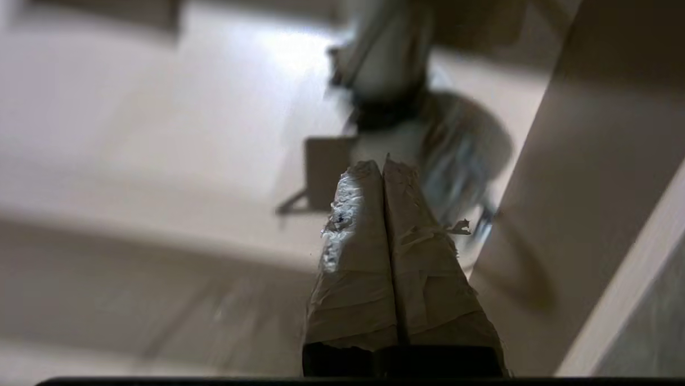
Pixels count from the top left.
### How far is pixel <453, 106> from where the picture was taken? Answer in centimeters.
24cm

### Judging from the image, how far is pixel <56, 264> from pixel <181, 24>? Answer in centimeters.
22cm

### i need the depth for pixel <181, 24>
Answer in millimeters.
224mm

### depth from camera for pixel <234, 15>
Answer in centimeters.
22cm

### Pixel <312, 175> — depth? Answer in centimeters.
27cm

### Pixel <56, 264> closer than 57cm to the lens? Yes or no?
yes

